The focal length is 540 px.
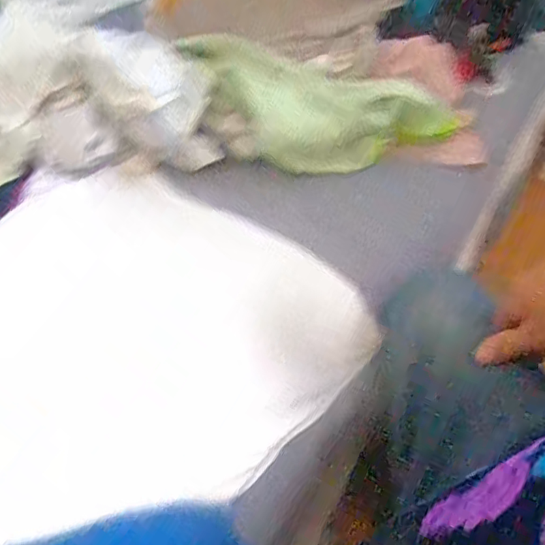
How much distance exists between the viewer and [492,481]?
0.891 feet

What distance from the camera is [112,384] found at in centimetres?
68.3

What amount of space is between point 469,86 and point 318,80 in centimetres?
31.8

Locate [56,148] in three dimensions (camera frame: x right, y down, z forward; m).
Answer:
(-0.277, -0.158, 0.695)

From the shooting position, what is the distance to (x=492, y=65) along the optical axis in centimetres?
77.2

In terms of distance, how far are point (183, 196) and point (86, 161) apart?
0.131 meters

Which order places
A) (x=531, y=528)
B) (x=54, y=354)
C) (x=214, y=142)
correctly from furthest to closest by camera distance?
(x=214, y=142) → (x=54, y=354) → (x=531, y=528)

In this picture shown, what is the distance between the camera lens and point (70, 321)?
2.265ft

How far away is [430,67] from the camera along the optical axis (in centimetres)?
88.0

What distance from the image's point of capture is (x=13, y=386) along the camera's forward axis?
2.101 feet

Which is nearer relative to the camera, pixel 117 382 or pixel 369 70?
pixel 117 382

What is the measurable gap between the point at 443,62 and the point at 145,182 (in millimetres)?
501

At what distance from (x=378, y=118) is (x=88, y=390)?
528 mm

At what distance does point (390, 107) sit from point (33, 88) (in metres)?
0.462

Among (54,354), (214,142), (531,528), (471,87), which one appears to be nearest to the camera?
(531,528)

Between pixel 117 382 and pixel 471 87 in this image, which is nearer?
pixel 117 382

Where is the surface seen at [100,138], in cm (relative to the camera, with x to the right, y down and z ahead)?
(-22.4, -17.4, 70.5)

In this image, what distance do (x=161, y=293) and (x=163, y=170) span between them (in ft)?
0.540

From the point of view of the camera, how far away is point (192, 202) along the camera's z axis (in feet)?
2.362

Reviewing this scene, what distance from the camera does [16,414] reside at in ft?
2.062

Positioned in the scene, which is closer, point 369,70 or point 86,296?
point 86,296

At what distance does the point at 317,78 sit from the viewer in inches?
29.41

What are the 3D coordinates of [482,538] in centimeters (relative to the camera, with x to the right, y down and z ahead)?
(9.3, 11.8, 23.4)
